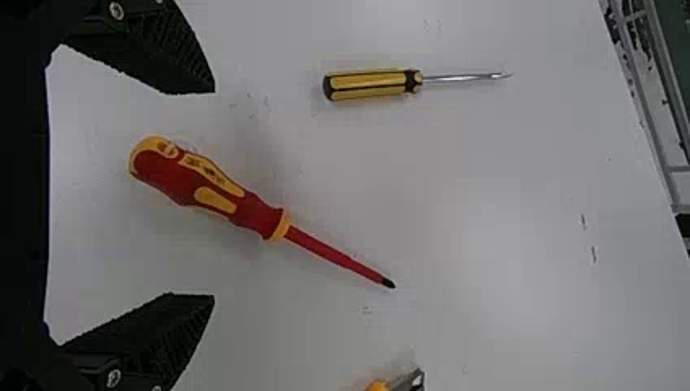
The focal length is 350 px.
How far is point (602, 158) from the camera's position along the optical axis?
1.216 feet

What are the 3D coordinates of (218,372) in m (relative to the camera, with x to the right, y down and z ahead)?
(-0.084, 0.119, 0.234)

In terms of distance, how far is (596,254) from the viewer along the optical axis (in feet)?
1.202

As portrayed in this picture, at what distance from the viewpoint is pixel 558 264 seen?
1.139 ft

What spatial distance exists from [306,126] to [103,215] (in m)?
0.142

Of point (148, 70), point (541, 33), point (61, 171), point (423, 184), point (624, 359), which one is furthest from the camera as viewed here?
point (624, 359)

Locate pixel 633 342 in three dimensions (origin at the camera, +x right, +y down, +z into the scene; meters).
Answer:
(0.318, 0.164, 0.386)

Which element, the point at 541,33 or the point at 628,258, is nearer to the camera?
the point at 541,33

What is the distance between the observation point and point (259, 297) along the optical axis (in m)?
0.244

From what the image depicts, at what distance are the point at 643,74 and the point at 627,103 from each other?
159.6 cm

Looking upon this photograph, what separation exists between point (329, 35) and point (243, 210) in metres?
0.148

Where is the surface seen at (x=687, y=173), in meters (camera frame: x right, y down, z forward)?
(1.549, -0.092, 1.585)

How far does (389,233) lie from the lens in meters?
0.281

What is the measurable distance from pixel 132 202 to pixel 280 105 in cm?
11.5

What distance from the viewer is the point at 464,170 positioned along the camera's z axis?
308 millimetres

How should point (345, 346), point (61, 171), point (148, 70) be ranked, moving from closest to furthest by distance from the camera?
point (148, 70), point (61, 171), point (345, 346)

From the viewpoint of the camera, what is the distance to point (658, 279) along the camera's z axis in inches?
15.77

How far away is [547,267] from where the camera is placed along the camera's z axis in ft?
1.121

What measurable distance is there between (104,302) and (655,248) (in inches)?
21.00

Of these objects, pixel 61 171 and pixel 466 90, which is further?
pixel 466 90

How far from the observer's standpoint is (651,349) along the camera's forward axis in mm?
396

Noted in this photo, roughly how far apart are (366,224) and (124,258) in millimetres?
164

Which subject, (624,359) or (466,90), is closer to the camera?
(466,90)
